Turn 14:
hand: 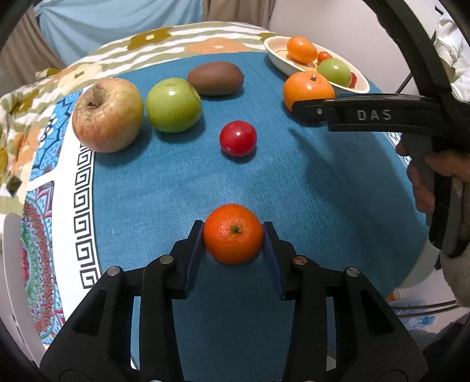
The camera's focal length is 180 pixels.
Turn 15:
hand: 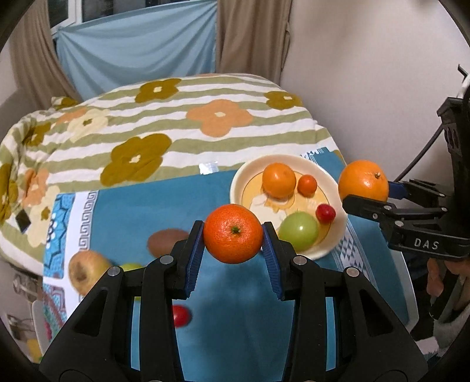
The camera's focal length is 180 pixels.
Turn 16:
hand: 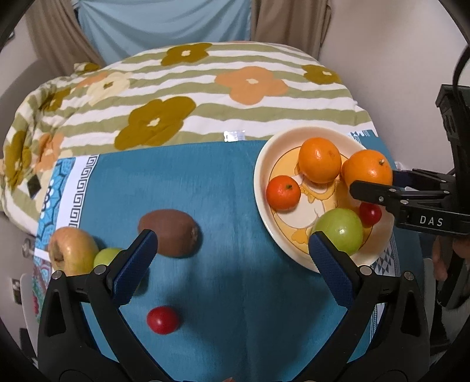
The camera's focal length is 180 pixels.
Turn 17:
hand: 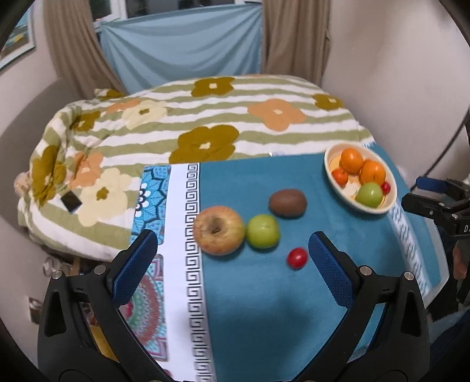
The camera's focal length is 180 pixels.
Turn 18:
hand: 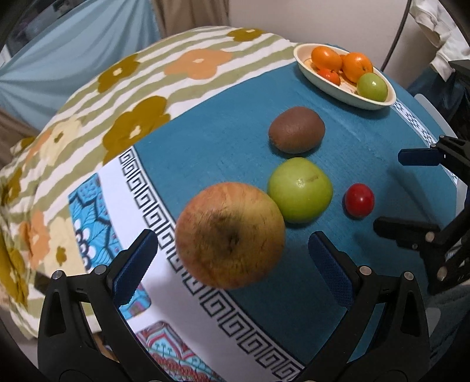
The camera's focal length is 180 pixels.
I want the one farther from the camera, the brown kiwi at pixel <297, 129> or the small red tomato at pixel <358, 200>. The brown kiwi.
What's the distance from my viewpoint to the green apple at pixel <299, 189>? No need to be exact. ~118mm.
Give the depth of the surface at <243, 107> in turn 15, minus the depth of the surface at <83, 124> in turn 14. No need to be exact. 723mm.
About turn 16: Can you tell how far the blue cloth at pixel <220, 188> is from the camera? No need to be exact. ~221mm.
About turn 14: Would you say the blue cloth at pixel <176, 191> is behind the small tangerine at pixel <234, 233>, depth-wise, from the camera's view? Yes.
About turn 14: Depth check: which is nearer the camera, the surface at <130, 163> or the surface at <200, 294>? The surface at <200, 294>.
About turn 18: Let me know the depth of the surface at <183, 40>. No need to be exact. ~742mm.
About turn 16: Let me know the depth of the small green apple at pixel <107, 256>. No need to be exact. ~129mm.
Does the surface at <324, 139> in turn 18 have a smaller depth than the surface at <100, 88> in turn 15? Yes.
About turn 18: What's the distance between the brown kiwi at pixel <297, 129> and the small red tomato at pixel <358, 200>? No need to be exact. ~88mm.
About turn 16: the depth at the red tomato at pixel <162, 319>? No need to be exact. ~122mm.
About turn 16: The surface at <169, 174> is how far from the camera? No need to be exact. ~231mm.
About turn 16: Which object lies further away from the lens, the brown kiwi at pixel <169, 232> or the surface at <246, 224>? The surface at <246, 224>.
